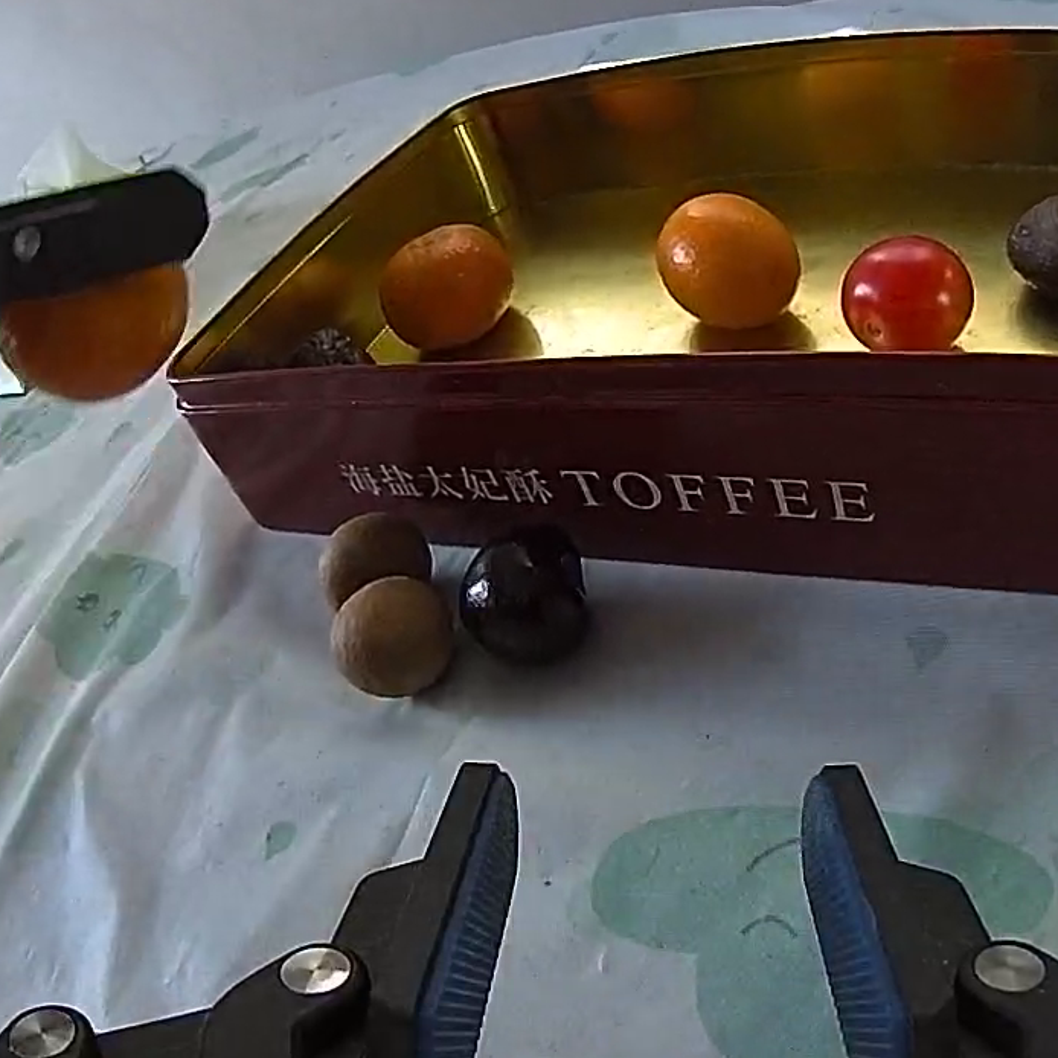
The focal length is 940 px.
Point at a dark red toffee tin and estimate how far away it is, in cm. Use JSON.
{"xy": [1028, 455], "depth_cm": 14.0}
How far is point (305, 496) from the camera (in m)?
0.223
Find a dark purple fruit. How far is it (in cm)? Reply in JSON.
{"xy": [520, 598], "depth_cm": 17.2}
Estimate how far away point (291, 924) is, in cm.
15.3
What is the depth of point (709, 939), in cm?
13.3
